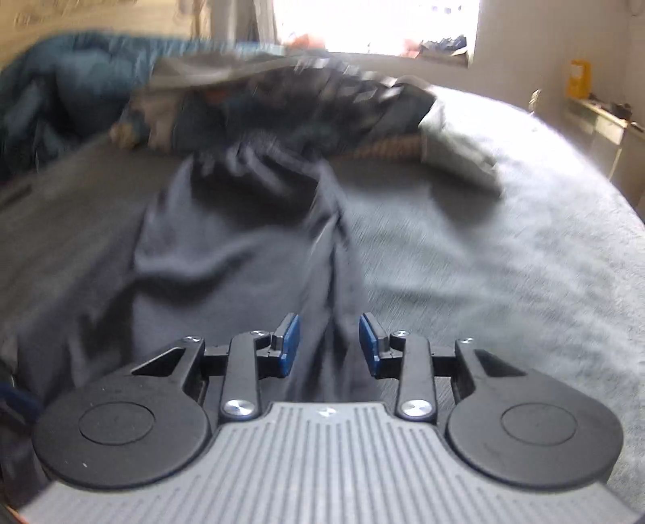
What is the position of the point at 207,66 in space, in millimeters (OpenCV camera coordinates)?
(-257, -393, 529)

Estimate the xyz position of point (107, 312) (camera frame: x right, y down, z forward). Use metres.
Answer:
(-0.182, 0.053, 0.198)

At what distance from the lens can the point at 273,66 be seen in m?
0.473

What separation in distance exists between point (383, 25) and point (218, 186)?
2.506 meters

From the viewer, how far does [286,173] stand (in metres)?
0.353

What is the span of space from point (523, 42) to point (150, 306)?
226.2 centimetres

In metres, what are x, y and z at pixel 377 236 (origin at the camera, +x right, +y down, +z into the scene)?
(0.051, -0.012, 0.298)

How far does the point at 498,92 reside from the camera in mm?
1586

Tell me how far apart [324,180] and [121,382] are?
0.956 feet

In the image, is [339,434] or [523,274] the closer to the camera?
[339,434]

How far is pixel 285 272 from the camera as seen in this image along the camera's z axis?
0.796 ft

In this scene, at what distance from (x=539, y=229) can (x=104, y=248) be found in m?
0.530

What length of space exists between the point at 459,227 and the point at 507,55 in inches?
76.88

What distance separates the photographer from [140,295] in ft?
0.706

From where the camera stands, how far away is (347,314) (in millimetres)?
205

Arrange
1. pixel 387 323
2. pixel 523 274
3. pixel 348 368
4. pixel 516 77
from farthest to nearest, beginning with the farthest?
pixel 516 77 → pixel 523 274 → pixel 387 323 → pixel 348 368

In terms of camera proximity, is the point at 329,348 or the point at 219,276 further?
the point at 219,276

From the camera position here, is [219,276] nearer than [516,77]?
Yes

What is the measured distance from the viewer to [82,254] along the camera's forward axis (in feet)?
0.852

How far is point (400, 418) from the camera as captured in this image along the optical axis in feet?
0.193

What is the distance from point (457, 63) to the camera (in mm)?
1678

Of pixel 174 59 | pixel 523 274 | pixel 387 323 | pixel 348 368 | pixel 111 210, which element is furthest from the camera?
pixel 174 59

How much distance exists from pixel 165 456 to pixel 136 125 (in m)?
0.759
